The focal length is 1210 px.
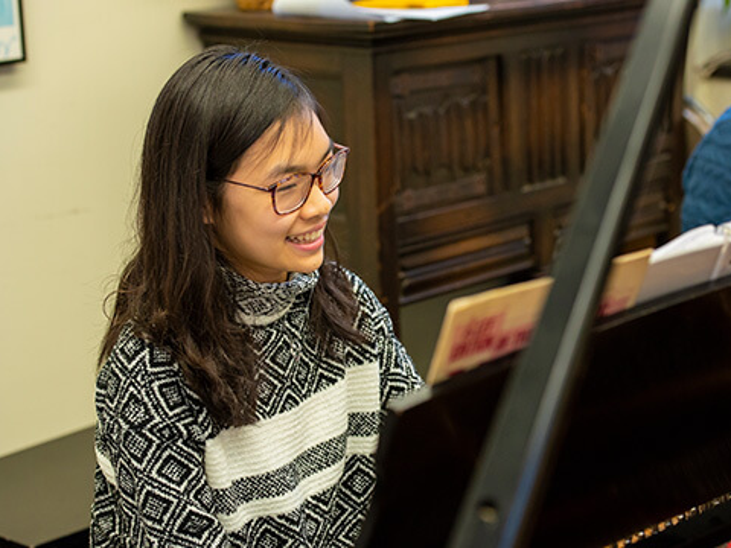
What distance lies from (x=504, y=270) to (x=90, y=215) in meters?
1.22

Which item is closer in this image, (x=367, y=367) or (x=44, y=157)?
(x=367, y=367)

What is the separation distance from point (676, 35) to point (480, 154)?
2.87 meters

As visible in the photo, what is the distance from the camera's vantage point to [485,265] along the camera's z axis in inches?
142

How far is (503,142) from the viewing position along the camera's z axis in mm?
3563

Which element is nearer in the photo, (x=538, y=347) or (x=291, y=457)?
(x=538, y=347)

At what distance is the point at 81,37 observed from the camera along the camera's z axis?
3.26m

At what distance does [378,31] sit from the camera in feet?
10.2

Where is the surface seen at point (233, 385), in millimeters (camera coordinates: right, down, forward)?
(-176, 150, 1625)

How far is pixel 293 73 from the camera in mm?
1782

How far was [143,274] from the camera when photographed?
169 cm

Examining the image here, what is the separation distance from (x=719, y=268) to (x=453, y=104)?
80.6 inches

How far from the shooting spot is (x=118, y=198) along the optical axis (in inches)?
136

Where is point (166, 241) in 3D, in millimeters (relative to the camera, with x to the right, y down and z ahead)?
(-268, -44, 1647)

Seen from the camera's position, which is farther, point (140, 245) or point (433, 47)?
point (433, 47)

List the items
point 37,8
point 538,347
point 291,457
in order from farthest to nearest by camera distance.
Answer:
point 37,8 > point 291,457 > point 538,347

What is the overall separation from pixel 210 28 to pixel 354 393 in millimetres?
1917

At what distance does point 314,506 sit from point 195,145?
54 cm

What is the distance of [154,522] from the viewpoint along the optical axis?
1567 mm

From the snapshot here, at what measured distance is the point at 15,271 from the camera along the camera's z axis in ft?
10.7

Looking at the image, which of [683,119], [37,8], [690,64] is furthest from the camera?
[690,64]

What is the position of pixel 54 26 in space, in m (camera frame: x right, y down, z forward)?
(-0.82, -0.65, 3.21)

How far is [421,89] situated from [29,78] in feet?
3.38
